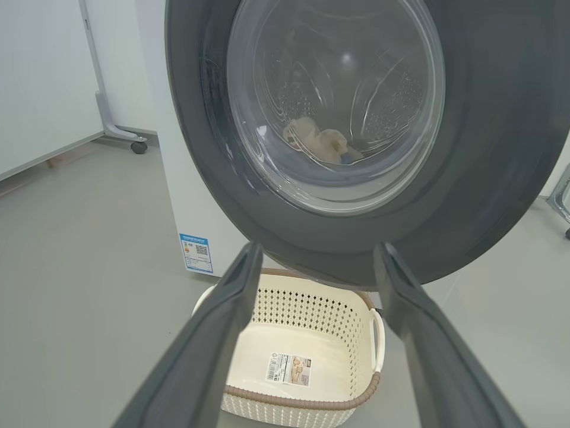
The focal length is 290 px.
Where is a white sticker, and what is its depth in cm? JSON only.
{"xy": [290, 367], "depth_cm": 54.9}
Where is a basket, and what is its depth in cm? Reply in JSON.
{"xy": [313, 321], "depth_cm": 60.3}
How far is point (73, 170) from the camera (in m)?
1.125
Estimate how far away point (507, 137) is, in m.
0.233
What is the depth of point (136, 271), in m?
0.725
